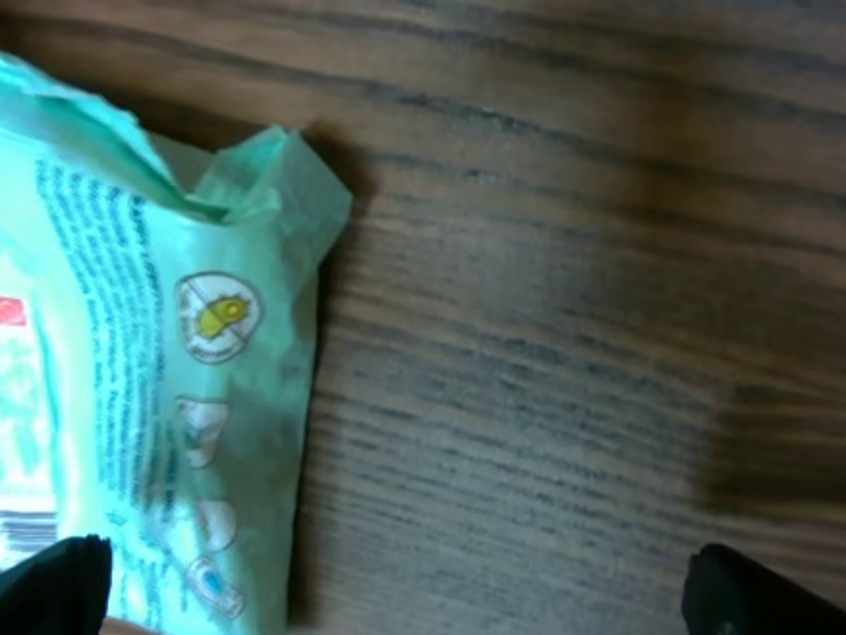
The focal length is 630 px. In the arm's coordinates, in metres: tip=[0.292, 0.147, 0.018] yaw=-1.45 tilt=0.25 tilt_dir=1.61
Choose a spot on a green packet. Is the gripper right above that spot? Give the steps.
Green packet: at (111, 249)
Spot straight below the gripper: (433, 477)
Error right in the image ≈ -0.038 m
Error up in the image ≈ 0.049 m
Image right, in the arm's axes = (cos(yaw), sin(yaw)) = (cos(-1.45), sin(-1.45)) = (0.121, -0.993)
Image up, in the arm's axes = (-sin(yaw), cos(yaw)) = (0.993, 0.121)
Move = error right * image right + error up * image up = -0.038 * (0.121, -0.993) + 0.049 * (0.993, 0.121) = (0.044, 0.044) m
Target = tip + move = (0.292, 0.147) + (0.044, 0.044) = (0.336, 0.191) m
Distance to move = sqrt(0.044^2 + 0.044^2) = 0.062 m
Lined up (within 0.02 m)? 0.062 >= 0.02, so no
